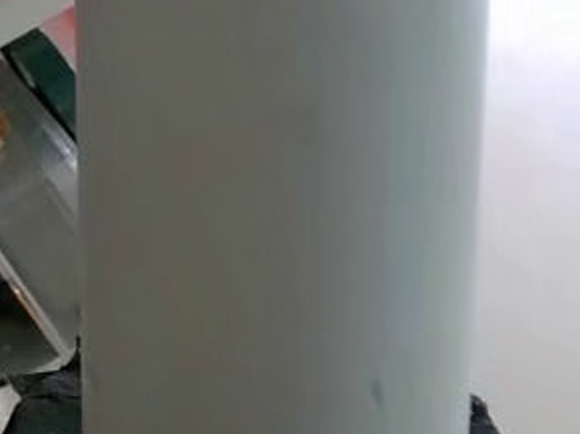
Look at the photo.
(1) What's the range from the camera to the spot at pixel x=228, y=413? Tell me briefly.
Solution: Measured from the camera, the spot at pixel x=228, y=413 is 54 mm away.
(2) Could you estimate how far the spot at pixel x=220, y=283 is from the camera? Tell me briefly.
Solution: From the lens, the spot at pixel x=220, y=283 is about 55 mm away.
(3) what depth is the spot at pixel x=0, y=235 at
Tell me briefly.
Solution: In this image, the depth of the spot at pixel x=0, y=235 is roughly 884 mm.
(4) Find the distance between the spot at pixel x=359, y=267 and the camera. Tell me briefly.
Solution: In camera coordinates, the spot at pixel x=359, y=267 has a depth of 56 mm.
